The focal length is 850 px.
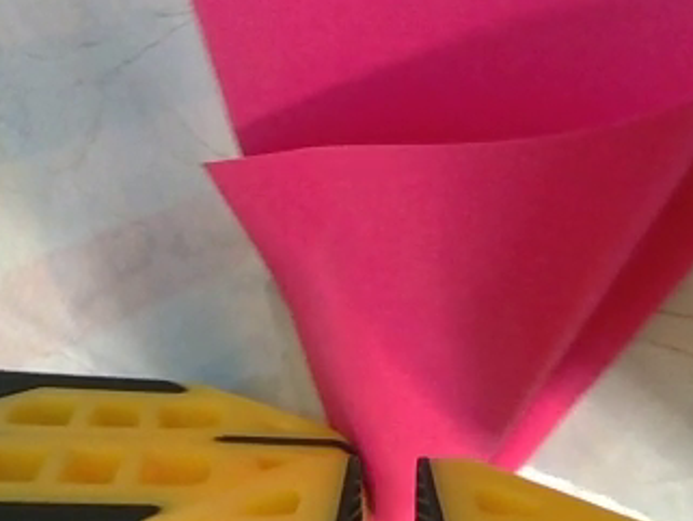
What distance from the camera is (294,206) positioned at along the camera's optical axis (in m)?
0.122

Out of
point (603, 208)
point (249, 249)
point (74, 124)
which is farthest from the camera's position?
point (74, 124)

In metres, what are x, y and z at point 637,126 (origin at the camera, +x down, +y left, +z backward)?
(-0.013, -0.029, -0.081)

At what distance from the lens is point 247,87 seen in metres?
0.129

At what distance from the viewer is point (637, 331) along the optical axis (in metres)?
0.094

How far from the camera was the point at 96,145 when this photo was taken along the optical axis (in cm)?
18.1

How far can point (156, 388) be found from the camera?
157mm

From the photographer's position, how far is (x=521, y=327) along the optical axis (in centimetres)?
10.2

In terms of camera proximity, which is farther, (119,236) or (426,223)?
(119,236)

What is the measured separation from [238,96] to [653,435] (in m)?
0.076

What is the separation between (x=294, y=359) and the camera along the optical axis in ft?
0.505

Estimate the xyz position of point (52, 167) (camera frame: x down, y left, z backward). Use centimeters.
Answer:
(-2.2, 6.9, -20.2)

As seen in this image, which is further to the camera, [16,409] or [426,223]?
[16,409]

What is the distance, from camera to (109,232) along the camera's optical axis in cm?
19.3

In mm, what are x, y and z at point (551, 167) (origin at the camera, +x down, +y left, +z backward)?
(-10, -22, -89)

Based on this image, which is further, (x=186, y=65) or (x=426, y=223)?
(x=186, y=65)

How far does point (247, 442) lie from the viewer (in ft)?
0.455

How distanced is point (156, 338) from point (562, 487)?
108 mm

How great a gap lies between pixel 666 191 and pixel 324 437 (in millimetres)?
77

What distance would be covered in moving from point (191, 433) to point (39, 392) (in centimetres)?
3.0

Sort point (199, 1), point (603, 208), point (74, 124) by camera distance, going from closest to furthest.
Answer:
point (603, 208), point (199, 1), point (74, 124)

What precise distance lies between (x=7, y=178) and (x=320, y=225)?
14.0 cm

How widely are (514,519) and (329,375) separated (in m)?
0.061
